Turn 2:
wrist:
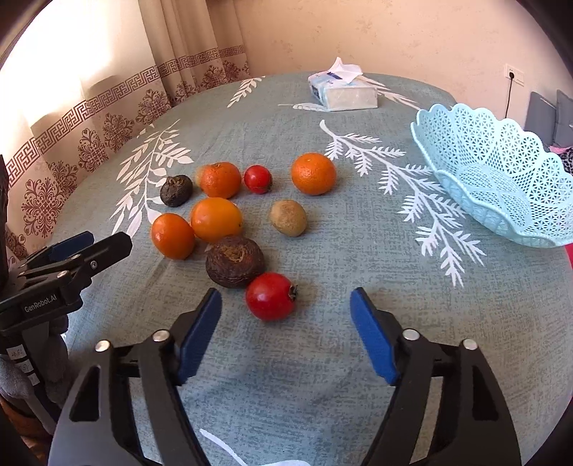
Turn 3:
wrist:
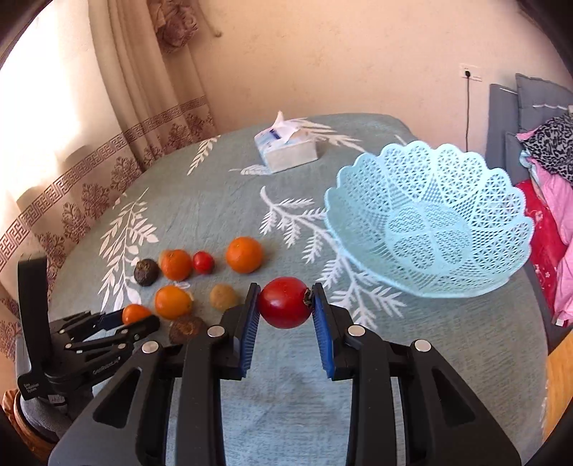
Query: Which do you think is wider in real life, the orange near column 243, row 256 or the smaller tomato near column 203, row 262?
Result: orange
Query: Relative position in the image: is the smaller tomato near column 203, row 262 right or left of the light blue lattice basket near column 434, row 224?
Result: left
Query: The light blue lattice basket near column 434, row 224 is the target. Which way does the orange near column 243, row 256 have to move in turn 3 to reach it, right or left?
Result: right
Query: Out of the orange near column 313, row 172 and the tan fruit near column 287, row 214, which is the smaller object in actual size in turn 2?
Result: tan fruit
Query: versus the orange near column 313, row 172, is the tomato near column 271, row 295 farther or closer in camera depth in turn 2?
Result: closer
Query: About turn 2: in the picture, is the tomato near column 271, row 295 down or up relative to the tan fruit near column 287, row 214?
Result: down
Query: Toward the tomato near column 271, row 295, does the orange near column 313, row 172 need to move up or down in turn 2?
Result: down
